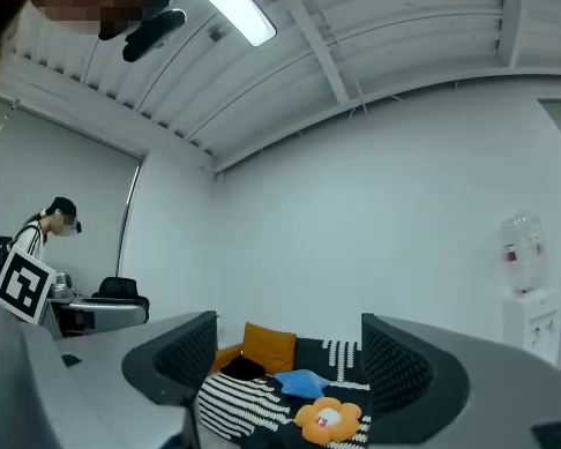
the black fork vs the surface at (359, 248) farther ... no black fork in view
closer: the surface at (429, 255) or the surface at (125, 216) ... surface at (429, 255)
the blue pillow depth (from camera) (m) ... 0.91
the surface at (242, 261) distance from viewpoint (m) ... 1.87
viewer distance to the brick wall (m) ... not visible
